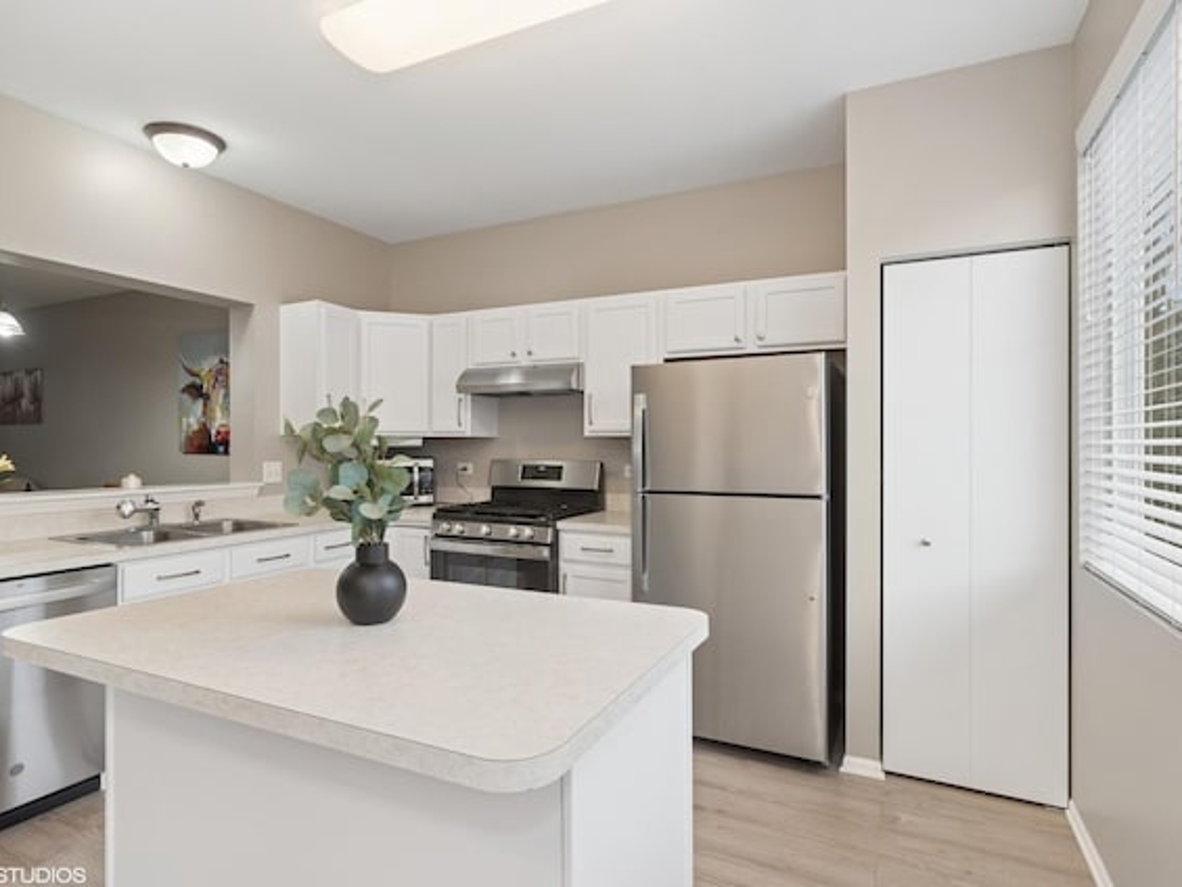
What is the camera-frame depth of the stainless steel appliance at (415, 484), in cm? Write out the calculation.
Opposite edges: (414, 457), (414, 506)
True size across the view ≈ 31.9 cm
Apparent size = 506 − 457 = 49 px
Focal length ≈ 670 px
Depth = focal length × true size / apparent size = 670 × 31.9 / 49 = 436.2 cm
